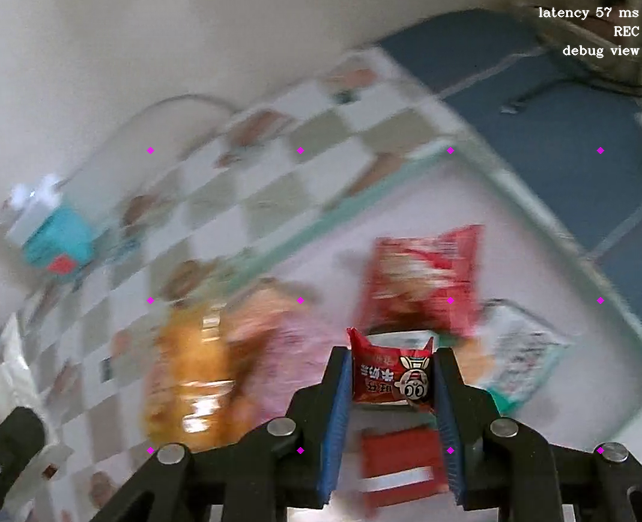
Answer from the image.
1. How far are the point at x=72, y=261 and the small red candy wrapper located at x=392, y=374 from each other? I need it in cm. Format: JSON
{"estimate_cm": 49.3}
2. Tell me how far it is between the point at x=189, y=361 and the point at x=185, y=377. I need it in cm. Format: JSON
{"estimate_cm": 1.0}
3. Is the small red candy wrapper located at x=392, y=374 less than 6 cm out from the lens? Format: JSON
{"estimate": false}
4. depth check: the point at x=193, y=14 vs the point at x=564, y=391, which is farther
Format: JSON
{"estimate": "point at x=193, y=14"}
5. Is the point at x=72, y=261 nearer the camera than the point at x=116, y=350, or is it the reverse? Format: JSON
{"estimate": "point at x=116, y=350"}
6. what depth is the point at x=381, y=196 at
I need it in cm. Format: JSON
{"estimate_cm": 28.1}
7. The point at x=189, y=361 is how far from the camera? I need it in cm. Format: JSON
{"estimate_cm": 19.6}
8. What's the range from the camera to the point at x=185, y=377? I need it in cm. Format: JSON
{"estimate_cm": 19.2}
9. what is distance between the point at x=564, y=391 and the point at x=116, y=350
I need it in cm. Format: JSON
{"estimate_cm": 40.5}
